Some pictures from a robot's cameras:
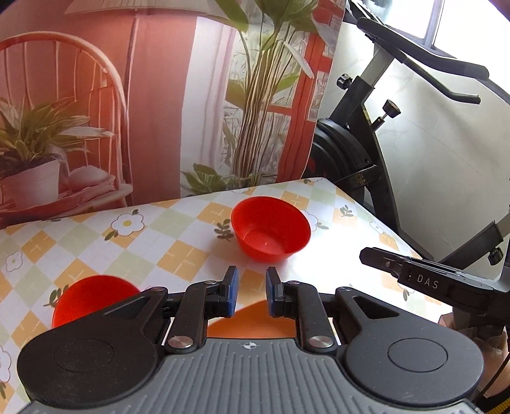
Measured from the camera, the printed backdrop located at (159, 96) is 37 centimeters away.
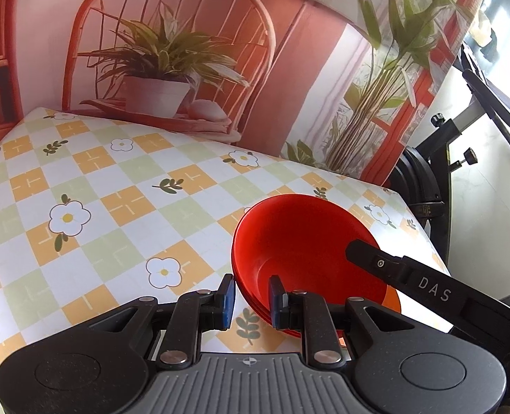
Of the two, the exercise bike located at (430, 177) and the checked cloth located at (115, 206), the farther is the exercise bike.
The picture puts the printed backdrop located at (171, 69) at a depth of 45 centimeters.
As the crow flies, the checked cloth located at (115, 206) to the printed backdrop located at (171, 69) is 31 centimeters.
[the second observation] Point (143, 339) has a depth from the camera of 7 centimeters.
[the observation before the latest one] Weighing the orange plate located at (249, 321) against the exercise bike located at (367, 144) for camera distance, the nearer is the orange plate.
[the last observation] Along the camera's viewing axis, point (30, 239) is 22 centimeters out.
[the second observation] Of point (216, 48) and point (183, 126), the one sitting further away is point (183, 126).
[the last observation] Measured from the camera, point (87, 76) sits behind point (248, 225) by 21 centimeters.
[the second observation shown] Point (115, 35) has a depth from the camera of 35 centimeters.
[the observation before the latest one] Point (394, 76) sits 69 centimeters from the camera.
